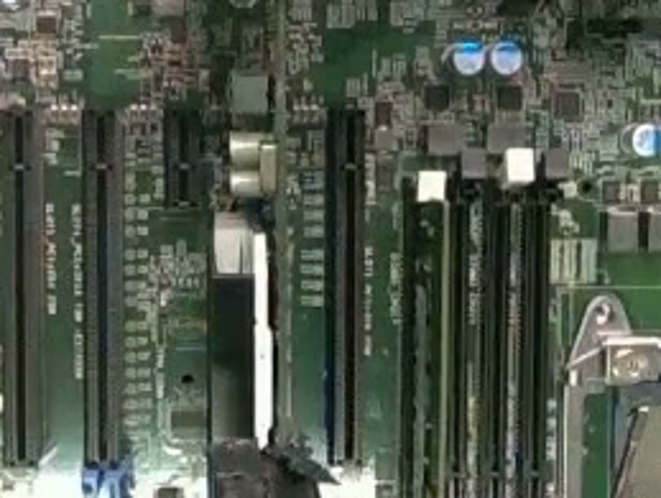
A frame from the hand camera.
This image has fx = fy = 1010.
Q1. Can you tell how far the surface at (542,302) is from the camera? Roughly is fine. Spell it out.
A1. Twenty-seven centimetres.

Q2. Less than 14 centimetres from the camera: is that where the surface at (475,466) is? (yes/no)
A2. No.

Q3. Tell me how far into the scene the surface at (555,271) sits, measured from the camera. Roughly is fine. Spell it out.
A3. Twenty-seven centimetres.

